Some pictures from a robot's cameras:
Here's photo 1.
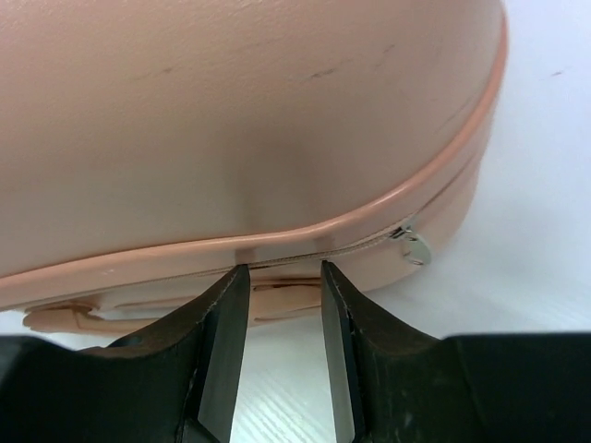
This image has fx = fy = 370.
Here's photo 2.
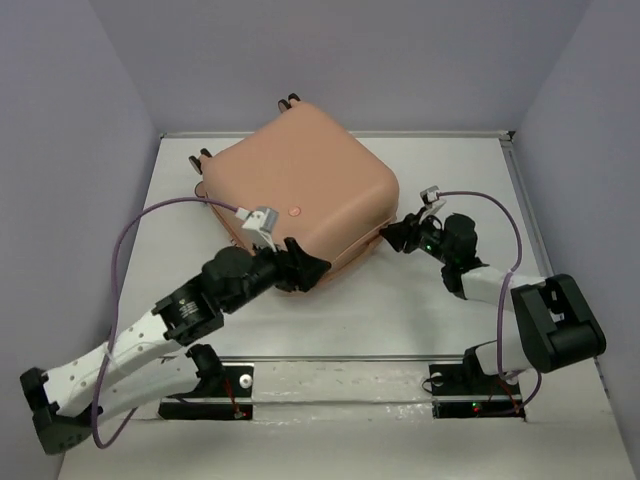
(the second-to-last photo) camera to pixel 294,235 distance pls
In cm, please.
14.6
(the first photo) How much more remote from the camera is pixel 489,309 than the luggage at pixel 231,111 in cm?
9.8
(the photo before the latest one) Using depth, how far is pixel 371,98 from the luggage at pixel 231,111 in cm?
4.5
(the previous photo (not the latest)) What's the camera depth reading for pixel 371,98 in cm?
11.7
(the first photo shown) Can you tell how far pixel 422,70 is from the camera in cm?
11.8
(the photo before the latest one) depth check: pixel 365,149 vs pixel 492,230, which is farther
pixel 492,230
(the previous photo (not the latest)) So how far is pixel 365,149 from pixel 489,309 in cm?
14.6
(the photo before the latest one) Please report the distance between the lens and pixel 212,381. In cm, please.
8.7
